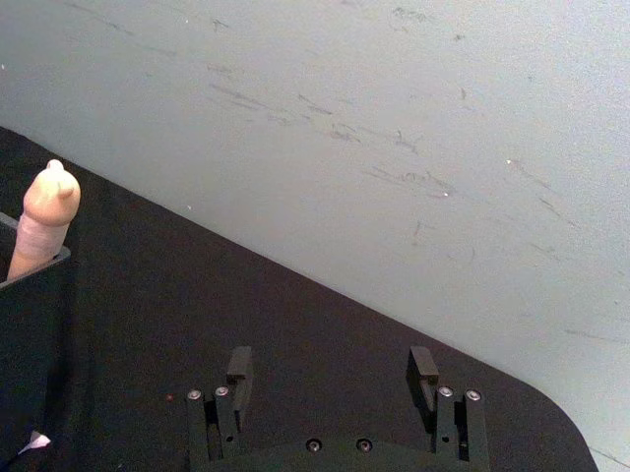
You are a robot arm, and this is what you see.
| point (620, 112) distance from viewpoint | 32 cm. |
| point-to-point distance point (128, 242)–point (190, 149) | 13 cm. |
| point (418, 213) ↔ point (431, 306) distance | 11 cm. |
